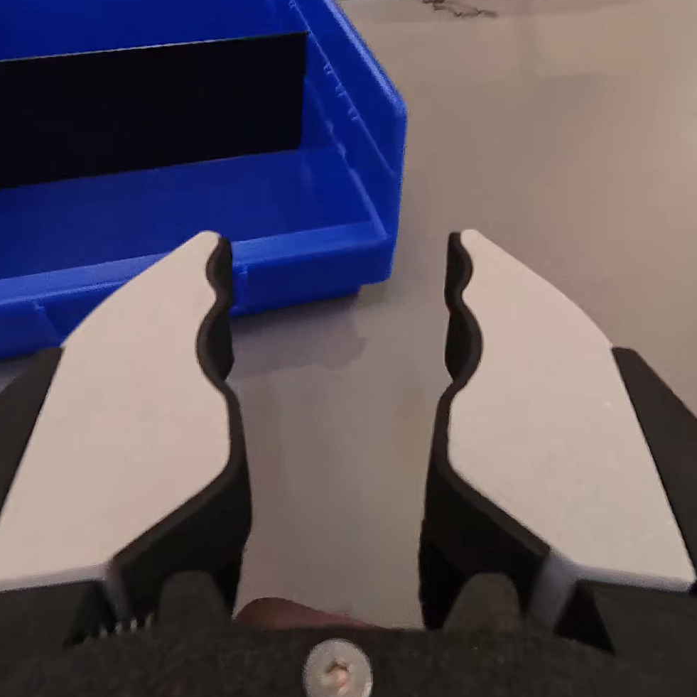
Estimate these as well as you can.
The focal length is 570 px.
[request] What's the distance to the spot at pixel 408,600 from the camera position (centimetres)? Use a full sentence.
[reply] The scene depth at the spot at pixel 408,600 is 19.9 cm.
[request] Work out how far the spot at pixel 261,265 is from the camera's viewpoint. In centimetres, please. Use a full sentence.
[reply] The spot at pixel 261,265 appears at a camera distance of 22.5 cm.
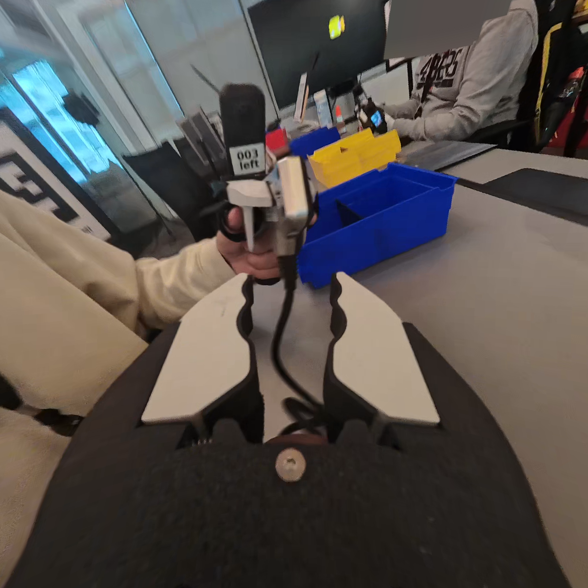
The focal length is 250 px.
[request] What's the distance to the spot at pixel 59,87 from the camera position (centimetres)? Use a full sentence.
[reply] The scene depth at the spot at pixel 59,87 is 343.9 cm.
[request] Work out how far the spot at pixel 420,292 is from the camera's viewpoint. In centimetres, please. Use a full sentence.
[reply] The spot at pixel 420,292 appears at a camera distance of 37.8 cm.
